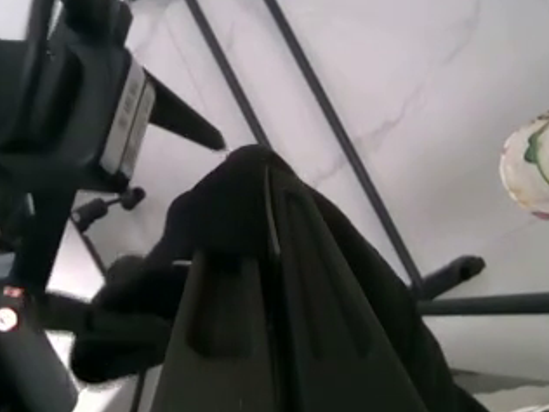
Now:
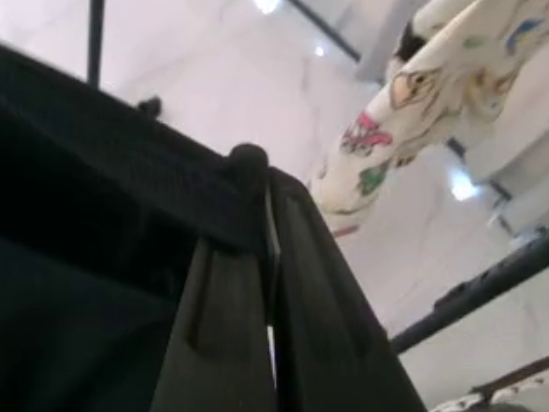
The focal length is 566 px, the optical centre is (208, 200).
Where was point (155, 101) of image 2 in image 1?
out of view
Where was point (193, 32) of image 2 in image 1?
out of view
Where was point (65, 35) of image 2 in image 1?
out of view
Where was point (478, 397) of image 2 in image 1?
out of view
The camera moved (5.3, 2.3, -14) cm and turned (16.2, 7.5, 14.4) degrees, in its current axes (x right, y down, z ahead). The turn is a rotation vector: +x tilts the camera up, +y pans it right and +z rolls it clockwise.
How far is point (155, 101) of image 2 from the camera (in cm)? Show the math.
In image 1: out of view, so can't triangulate
Estimated depth ≈ 133.7 cm
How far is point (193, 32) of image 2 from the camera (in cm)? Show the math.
In image 1: out of view, so can't triangulate
Estimated depth ≈ 152.6 cm
